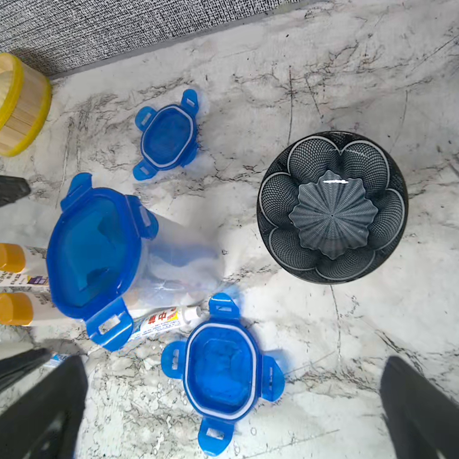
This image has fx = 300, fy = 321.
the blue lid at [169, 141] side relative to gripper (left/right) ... left
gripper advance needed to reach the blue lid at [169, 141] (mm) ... 335
